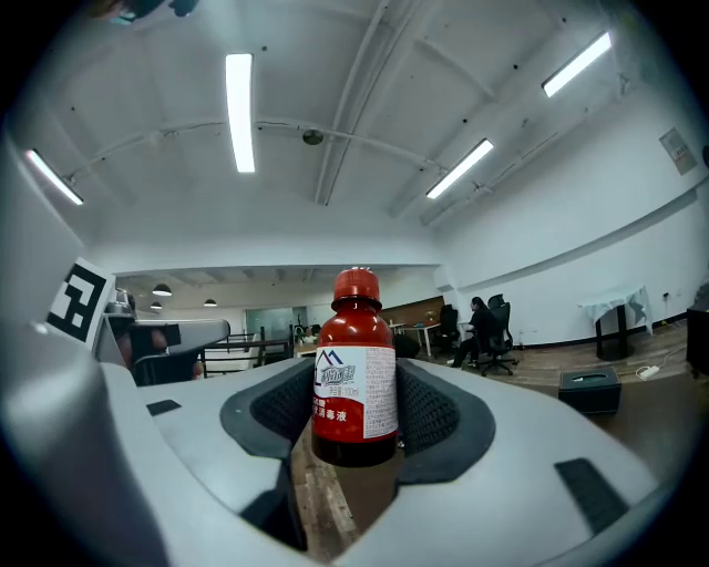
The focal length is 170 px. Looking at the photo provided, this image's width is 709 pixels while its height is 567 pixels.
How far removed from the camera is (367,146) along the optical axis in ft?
7.065

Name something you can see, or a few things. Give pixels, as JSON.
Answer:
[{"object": "bottle", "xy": [356, 377]}, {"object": "small box", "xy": [587, 391]}]

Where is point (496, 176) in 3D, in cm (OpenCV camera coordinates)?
(254.4, -183.3, 222.5)

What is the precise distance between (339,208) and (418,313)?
3869mm

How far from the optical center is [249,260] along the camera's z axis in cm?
241.2

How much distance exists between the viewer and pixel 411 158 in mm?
2294

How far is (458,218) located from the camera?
3.380m

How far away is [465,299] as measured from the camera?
346.7cm

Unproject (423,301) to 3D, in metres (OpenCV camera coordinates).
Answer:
(2.042, 0.714, 4.829)

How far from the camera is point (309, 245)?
2.831 metres

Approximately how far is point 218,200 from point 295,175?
5.052ft

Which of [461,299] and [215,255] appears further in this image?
[461,299]

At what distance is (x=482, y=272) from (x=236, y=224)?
476.6cm

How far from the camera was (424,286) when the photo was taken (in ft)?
15.481

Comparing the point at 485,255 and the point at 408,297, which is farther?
the point at 408,297

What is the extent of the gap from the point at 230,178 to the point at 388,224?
3204mm

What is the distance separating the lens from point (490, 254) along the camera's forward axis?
9.169 ft

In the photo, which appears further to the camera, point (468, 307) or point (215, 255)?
point (468, 307)
